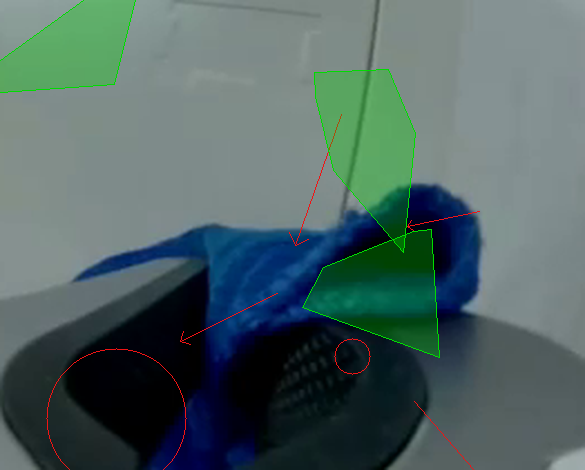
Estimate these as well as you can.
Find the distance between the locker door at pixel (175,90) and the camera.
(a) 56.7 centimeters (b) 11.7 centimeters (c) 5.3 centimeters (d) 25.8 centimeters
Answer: b
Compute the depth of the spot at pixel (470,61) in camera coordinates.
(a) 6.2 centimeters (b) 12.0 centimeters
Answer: b
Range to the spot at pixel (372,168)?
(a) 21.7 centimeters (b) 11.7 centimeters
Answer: b
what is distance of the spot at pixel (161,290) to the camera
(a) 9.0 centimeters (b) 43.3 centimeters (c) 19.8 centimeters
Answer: a
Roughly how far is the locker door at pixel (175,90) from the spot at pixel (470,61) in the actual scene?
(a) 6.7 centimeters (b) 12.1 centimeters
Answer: b
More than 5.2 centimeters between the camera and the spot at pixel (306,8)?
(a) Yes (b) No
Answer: a
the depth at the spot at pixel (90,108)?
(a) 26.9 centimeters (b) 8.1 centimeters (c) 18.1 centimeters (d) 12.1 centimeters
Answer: d
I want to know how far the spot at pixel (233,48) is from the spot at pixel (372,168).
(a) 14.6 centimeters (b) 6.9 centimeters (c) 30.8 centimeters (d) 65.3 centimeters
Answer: b
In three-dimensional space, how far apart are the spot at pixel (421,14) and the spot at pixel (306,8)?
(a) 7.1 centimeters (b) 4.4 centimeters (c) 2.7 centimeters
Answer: b
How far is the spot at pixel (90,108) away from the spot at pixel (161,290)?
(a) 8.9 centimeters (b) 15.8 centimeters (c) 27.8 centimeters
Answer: a
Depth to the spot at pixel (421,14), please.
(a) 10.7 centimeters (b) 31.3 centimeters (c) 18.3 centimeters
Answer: a
